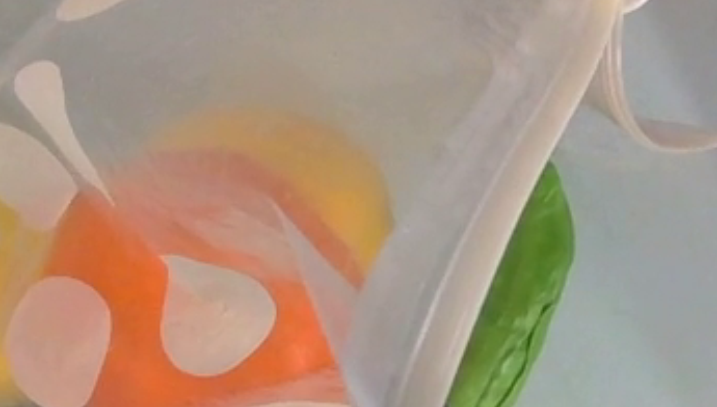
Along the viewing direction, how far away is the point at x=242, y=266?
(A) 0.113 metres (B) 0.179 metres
B
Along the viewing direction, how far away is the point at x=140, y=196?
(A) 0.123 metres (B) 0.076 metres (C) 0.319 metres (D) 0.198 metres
D
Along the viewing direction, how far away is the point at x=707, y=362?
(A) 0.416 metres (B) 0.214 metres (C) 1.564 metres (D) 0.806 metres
A
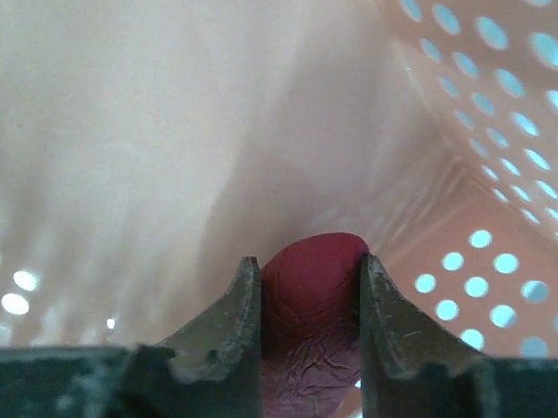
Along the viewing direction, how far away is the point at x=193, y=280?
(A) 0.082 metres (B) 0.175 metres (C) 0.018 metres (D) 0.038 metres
B
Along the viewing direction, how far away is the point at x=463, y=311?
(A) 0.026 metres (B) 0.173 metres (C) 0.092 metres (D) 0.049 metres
B
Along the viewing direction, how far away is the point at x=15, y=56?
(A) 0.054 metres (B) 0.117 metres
B
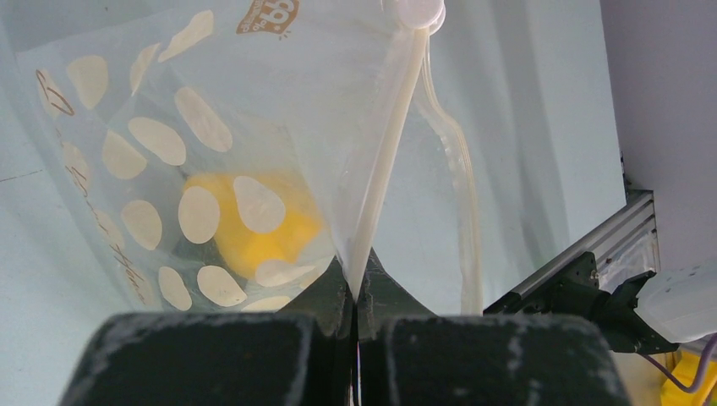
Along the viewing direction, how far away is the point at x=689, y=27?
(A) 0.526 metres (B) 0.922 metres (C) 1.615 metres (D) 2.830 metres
A
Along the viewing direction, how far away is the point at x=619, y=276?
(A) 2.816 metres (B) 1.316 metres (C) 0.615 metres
C
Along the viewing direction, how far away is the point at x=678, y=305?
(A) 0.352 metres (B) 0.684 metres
A
